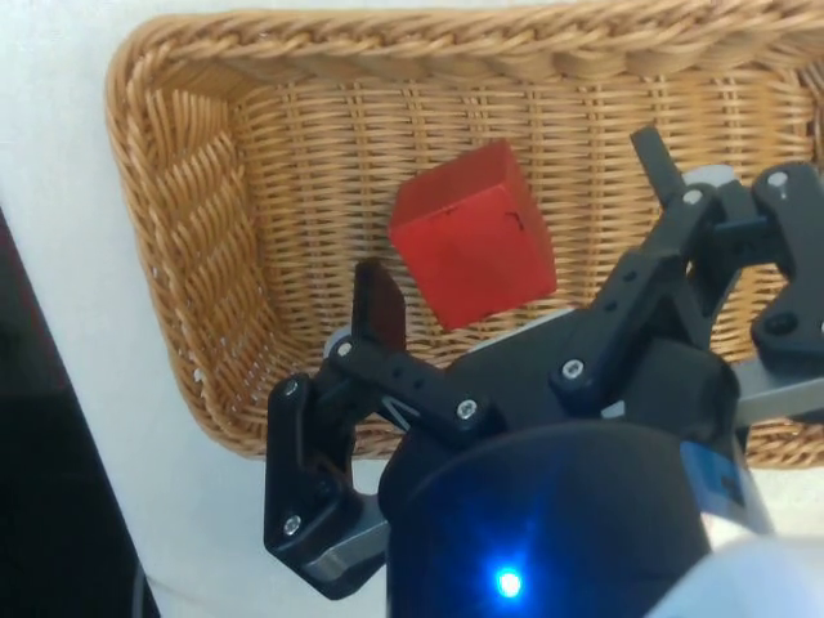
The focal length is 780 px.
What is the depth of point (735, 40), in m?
0.27
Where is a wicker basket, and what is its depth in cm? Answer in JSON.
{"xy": [271, 129], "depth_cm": 33.2}
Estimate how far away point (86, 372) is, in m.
0.43
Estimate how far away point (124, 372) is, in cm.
42.8
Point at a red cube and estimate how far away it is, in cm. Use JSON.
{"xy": [468, 231], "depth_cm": 28.9}
